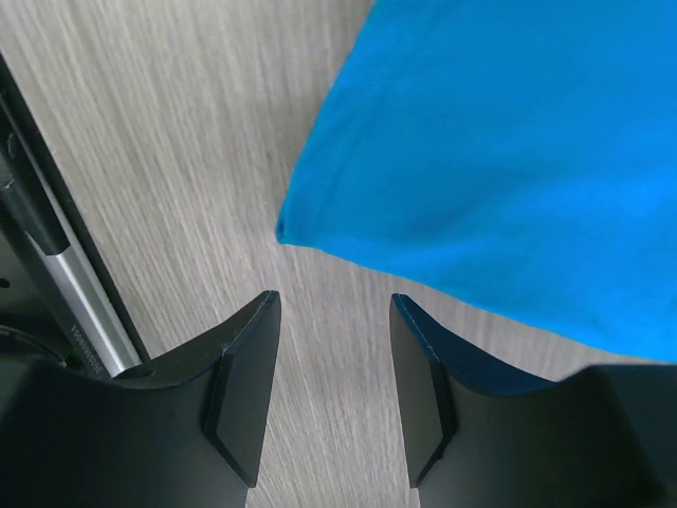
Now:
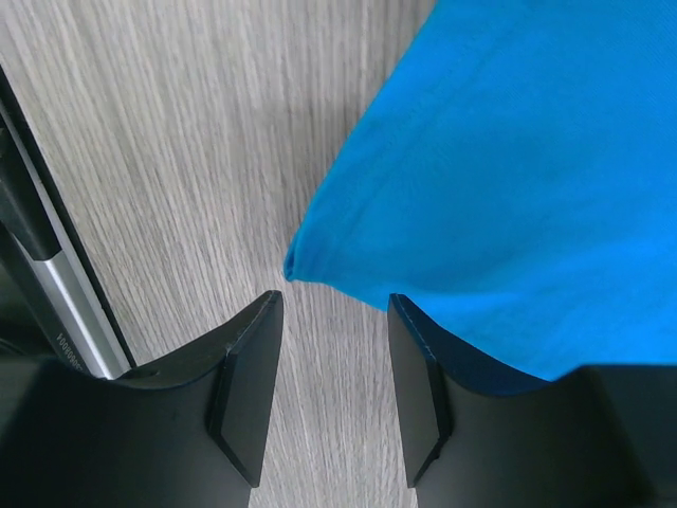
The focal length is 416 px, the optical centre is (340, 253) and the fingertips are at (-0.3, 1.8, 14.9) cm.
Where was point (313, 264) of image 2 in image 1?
[302, 228]
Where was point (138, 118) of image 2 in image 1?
[135, 110]
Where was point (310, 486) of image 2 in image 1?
[320, 459]
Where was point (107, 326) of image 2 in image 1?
[114, 317]
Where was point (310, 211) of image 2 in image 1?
[294, 179]
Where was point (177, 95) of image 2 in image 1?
[169, 86]
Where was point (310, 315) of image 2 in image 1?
[303, 282]
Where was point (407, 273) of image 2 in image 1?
[388, 228]
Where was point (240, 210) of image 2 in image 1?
[232, 187]
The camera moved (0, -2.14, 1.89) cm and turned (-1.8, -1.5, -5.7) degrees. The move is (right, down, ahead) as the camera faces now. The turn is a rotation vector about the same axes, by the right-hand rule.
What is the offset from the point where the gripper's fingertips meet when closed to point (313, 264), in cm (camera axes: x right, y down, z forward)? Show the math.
Match in image 1: (302, 228)
Lens distortion: small
Corrected for the turn = (302, 228) rotated by (1.8, 1.5, 5.7) degrees = (316, 212)
Shift in y = 212 - 264 = -52 px
Pixels from centre = 212 - 253 = -41 px
Depth = (focal length * move down - pixels from centre * move ahead) / shift = (416 * (-2.14) - (-41) * 1.89) / (-52) = (-890.24 - (-77.49)) / (-52) = -812.75 / (-52) = 15.6 cm
Right of the camera = (x - centre x) * depth / focal length = (313 - 340) * 15.6 / 416 = -1.0 cm
Down from the camera = (y - centre y) * depth / focal length = (264 - 253) * 15.6 / 416 = 0.4 cm
Offset = (right, down, depth) - fingertips = (-1.0, 0.4, 15.6) - (-0.3, 1.8, 14.9) = (-0.7, -1.4, 0.7) cm
Between the fingers? maybe
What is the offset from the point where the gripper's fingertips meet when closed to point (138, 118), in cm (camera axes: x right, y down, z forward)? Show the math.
Match in image 1: (135, 110)
Lens distortion: small
Corrected for the turn = (135, 110) rotated by (1.8, 1.5, 5.7) degrees = (162, 78)
Shift in y = 78 - 118 = -40 px
Pixels from centre = 78 - 253 = -175 px
Depth = (focal length * move down - pixels from centre * move ahead) / shift = (416 * (-2.14) - (-175) * 1.89) / (-40) = (-890.24 - (-330.75)) / (-40) = -559.49 / (-40) = 14.0 cm
Right of the camera = (x - centre x) * depth / focal length = (138 - 340) * 14.0 / 416 = -6.8 cm
Down from the camera = (y - centre y) * depth / focal length = (118 - 253) * 14.0 / 416 = -4.5 cm
Offset = (right, down, depth) - fingertips = (-6.8, -4.5, 14.0) - (-0.3, 1.8, 14.9) = (-6.5, -6.3, -0.9) cm
Between the fingers? no
